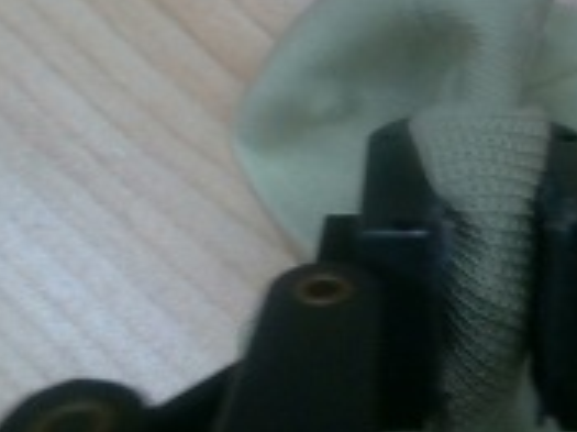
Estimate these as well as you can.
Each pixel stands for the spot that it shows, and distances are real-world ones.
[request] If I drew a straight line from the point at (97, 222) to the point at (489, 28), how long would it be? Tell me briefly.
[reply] I'd say 6.9 cm.
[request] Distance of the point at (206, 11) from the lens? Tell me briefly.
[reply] Looks like 12.1 cm.
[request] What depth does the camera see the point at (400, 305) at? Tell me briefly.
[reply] Its depth is about 7.6 cm.
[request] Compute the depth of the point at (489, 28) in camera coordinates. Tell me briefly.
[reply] The point at (489, 28) sits about 9.0 cm away.
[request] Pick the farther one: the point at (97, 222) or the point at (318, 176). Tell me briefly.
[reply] It would be the point at (97, 222).
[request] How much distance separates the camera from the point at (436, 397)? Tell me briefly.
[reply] That's 8.2 cm.
